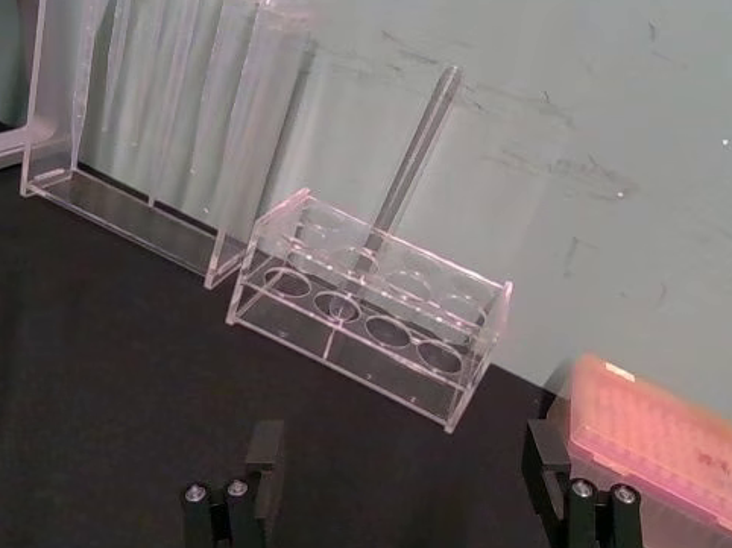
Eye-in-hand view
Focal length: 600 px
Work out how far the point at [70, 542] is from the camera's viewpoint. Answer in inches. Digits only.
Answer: 9.3
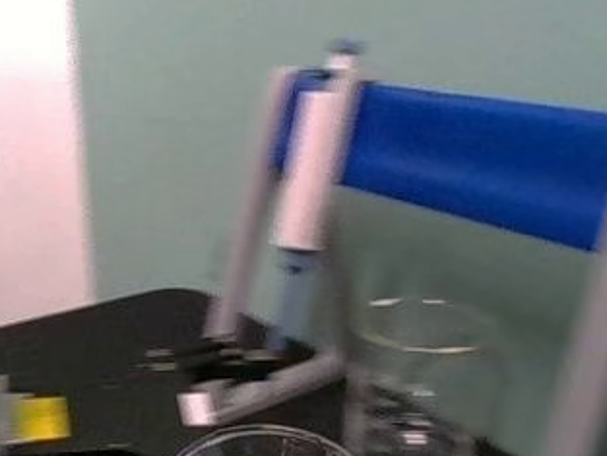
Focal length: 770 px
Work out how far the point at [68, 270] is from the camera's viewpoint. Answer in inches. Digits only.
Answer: 42.9
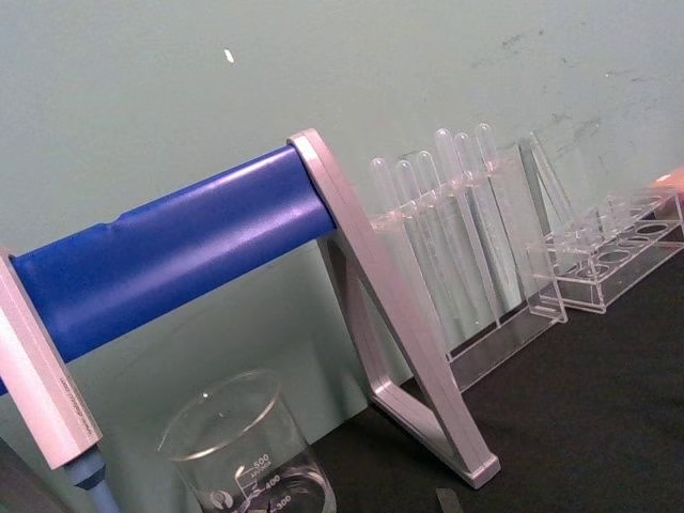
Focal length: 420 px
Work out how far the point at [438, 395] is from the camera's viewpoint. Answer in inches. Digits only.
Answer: 13.2
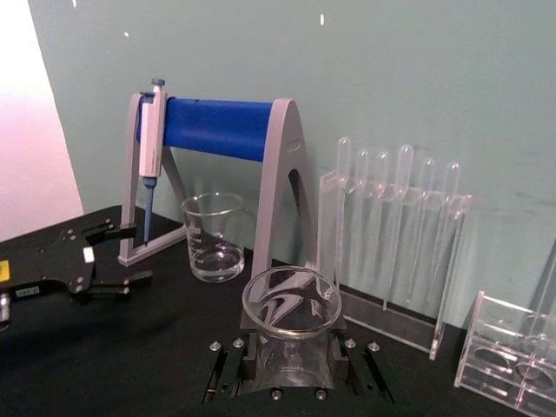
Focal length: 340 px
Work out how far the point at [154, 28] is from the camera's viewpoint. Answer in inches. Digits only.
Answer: 23.1
